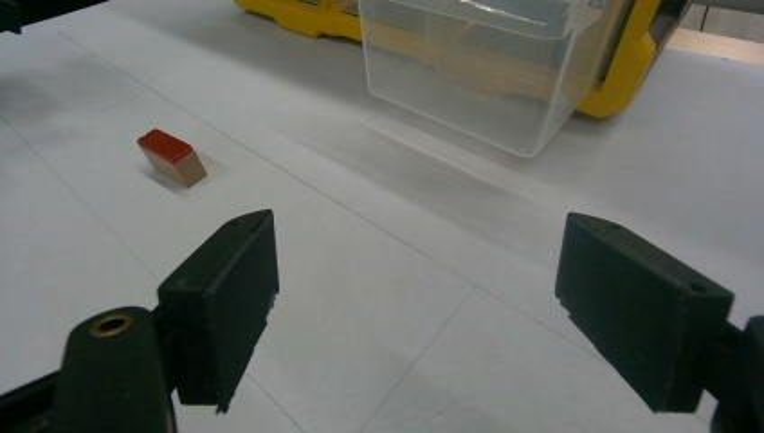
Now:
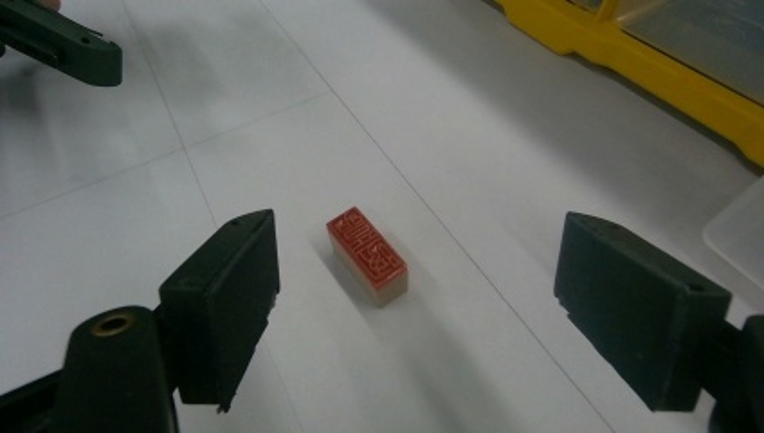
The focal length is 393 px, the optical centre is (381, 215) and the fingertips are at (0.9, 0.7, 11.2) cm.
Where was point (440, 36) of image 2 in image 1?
[231, 44]
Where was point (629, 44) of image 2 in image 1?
[346, 17]
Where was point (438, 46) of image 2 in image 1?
[230, 49]
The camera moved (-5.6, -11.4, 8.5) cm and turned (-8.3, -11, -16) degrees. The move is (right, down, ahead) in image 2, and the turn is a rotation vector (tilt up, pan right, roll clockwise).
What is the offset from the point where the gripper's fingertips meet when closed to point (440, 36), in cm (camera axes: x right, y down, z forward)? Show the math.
Match in image 1: (231, 44)
Lens distortion: small
With the camera's turn undone = (231, 44) rotated by (8.3, 11, 16) degrees = (365, -46)
Parallax in y = -46 - 36 = -82 px
Pixels from centre = -46 - 215 = -261 px
Depth = (focal length * move down - pixels from centre * move ahead) / parallax = (393 * (-11.4) - (-261) * 8.5) / (-82) = (-4480.2 - (-2218.5)) / (-82) = -2261.7 / (-82) = 27.6 cm
Right of the camera = (x - centre x) * depth / focal length = (440 - 381) * 27.6 / 393 = 4.1 cm
Down from the camera = (y - centre y) * depth / focal length = (36 - 215) * 27.6 / 393 = -12.6 cm
From the fingertips = (right, down, depth) - fingertips = (4.1, -12.6, 27.6) - (0.9, 0.7, 11.2) = (3.2, -13.3, 16.4) cm
Would the fingertips close on that exact spot? no
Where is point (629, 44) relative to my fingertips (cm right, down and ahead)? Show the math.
Match in image 1: (346, 17)
Lens distortion: small
With the camera's turn undone = (346, 17) rotated by (8.3, 11, 16) degrees = (492, -55)
Parallax in x = 492 - 629 = -137 px
Pixels from centre = 492 - 381 = 111 px
Depth = (focal length * move right - pixels from centre * move ahead) / parallax = (393 * (-5.6) - 111 * 8.5) / (-137) = (-2200.8 - 943.5) / (-137) = -3144.3 / (-137) = 23.0 cm
Right of the camera ≈ 14.7 cm
Down from the camera ≈ -10.1 cm
From the fingertips = (right, down, depth) - fingertips = (14.7, -10.1, 23.0) - (0.9, 0.7, 11.2) = (13.8, -10.8, 11.8) cm
Would the fingertips close on that exact spot? no
